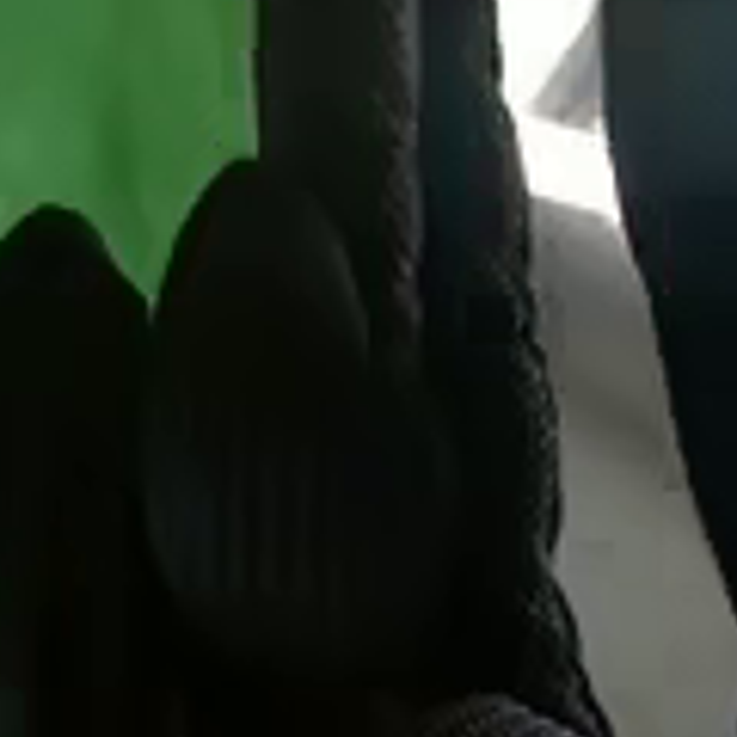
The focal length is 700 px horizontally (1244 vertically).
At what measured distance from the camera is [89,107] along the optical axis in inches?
47.67

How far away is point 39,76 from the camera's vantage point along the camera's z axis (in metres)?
1.134

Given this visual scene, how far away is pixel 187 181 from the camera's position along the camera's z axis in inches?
54.85

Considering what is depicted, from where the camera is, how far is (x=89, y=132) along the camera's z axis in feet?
3.995

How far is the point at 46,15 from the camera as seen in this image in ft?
3.698

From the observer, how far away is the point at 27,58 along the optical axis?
111.4 cm

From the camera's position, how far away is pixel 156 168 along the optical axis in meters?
1.333
